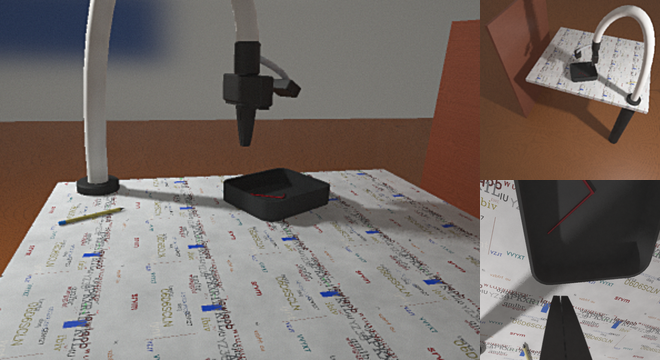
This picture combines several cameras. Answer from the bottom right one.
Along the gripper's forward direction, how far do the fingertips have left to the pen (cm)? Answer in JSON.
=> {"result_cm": 10.9}
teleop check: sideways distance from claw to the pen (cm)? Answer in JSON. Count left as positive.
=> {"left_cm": 6.9}
